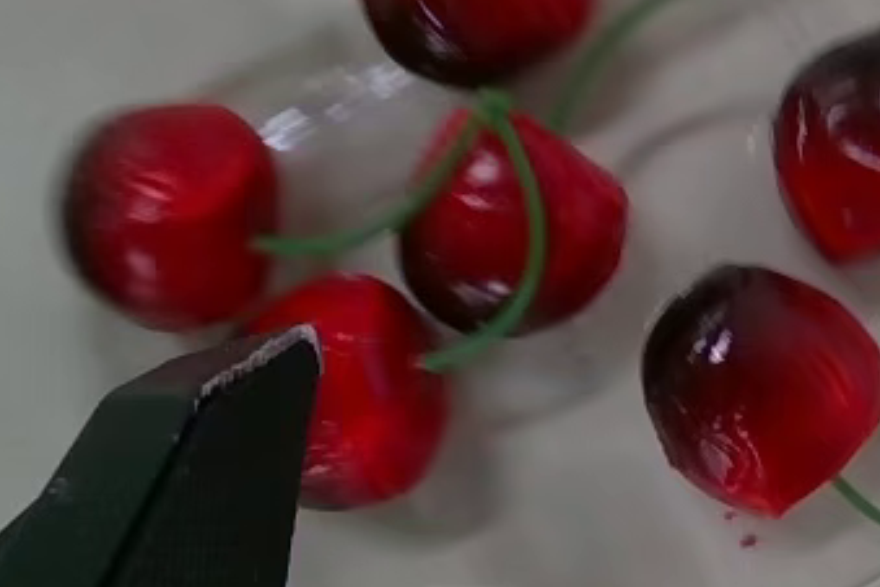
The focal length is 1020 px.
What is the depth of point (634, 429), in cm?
14.2
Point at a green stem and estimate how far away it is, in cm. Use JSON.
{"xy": [494, 107], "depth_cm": 13.3}
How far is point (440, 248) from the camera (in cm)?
13.0
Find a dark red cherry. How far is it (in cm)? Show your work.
Pixel: (764, 380)
Edges: (666, 307), (847, 462)
Apparent size = sqrt((847 - 666)^2 + (462 - 307)^2) = 238 px
Real size ≈ 3.1 cm
Depth = focal length * real size / apparent size = 1020 * 3.1 / 238 = 13.3 cm
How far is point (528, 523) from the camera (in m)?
0.14
